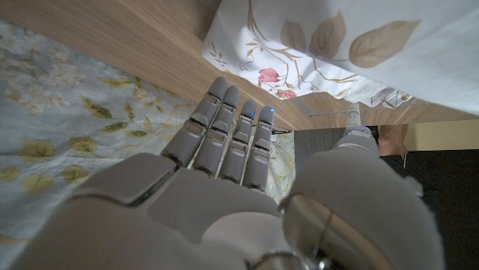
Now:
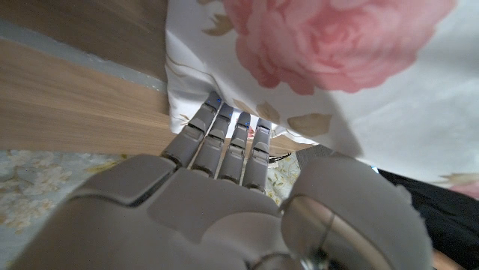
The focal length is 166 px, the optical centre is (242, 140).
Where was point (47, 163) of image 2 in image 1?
[63, 58]
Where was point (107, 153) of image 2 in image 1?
[121, 69]
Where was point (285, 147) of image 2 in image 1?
[288, 120]
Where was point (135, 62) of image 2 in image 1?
out of view
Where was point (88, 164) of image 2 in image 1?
[103, 74]
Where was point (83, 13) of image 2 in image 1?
out of view
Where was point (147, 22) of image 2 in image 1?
out of view
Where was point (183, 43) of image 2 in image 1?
out of view
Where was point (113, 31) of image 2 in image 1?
out of view
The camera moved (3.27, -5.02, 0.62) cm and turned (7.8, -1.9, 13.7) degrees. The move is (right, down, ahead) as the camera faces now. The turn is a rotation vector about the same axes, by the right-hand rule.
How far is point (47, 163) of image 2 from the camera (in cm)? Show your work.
Match in image 1: (63, 58)
Lens distortion: small, but non-square pixels can throw off triangulation
Depth ≈ 28.3 cm
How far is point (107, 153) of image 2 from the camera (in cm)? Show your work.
Match in image 1: (121, 69)
Lens distortion: small, but non-square pixels can throw off triangulation
Depth ≈ 34.4 cm
